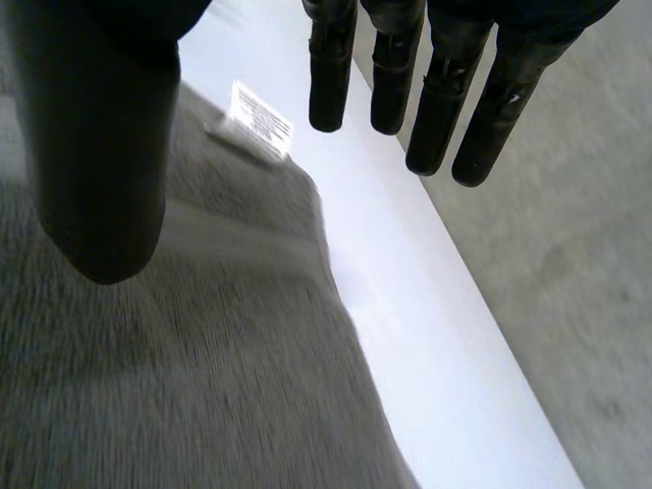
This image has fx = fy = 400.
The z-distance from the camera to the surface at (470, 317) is 51.2 centimetres.
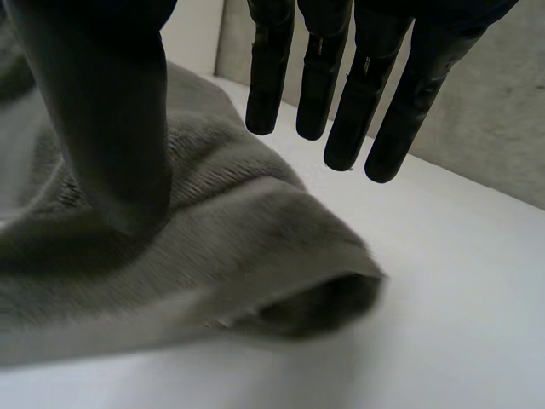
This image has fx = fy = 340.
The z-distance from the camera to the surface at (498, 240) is 43.3 centimetres.
